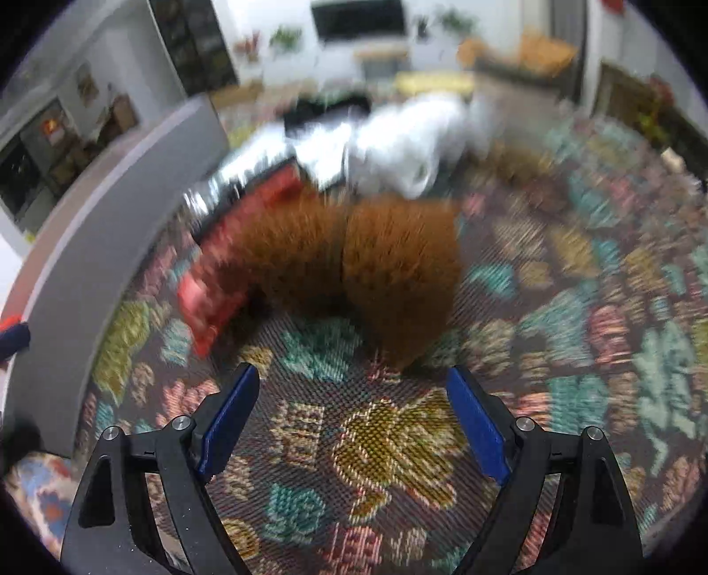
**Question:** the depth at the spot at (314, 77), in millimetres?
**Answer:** 2074 mm

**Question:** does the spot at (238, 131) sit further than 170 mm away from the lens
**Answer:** yep

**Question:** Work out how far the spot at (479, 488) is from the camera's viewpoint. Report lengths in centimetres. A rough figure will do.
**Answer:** 11 cm

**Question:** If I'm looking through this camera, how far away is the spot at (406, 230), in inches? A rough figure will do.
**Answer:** 4 in

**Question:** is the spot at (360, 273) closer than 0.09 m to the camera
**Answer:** nope

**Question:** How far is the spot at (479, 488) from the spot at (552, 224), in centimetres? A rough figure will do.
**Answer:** 22 cm

